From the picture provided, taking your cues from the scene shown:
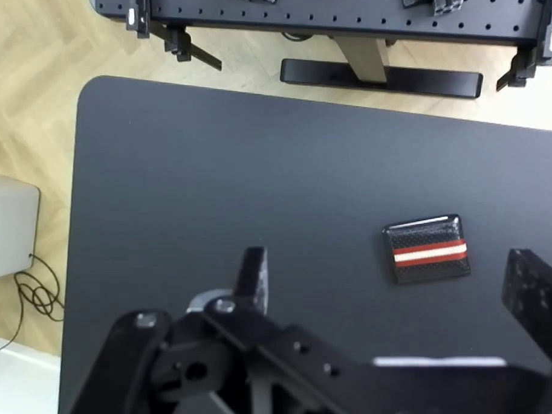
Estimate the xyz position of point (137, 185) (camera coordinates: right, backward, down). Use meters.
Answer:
(-0.229, -0.757, -0.036)

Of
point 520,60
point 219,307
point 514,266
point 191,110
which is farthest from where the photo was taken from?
point 191,110

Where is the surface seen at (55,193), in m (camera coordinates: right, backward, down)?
(-0.823, -1.723, -0.049)

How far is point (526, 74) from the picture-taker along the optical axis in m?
0.53

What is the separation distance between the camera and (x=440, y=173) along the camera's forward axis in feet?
2.02

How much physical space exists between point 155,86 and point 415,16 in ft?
1.35

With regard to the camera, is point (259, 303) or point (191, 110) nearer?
point (259, 303)

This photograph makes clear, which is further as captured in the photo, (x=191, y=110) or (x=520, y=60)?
(x=191, y=110)

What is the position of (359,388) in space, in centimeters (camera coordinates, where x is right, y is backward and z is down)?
(1.5, -7.7, 3.2)

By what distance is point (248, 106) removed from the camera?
0.69m

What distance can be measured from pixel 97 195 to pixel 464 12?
629 millimetres

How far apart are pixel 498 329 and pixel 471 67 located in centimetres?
83.8

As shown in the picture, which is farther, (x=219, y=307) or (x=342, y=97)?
(x=342, y=97)

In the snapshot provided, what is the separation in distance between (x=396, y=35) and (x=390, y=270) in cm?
32.7

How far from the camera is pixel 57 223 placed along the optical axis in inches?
68.62

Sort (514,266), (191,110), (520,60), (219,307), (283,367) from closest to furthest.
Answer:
(283,367)
(219,307)
(514,266)
(520,60)
(191,110)

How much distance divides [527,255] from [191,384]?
0.11 meters

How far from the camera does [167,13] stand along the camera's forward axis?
63.7 centimetres

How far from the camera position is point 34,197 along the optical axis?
173.2 centimetres

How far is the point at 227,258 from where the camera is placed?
72.4cm

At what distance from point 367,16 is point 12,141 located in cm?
161.8

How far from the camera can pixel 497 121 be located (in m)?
1.20

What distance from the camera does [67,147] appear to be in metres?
1.68
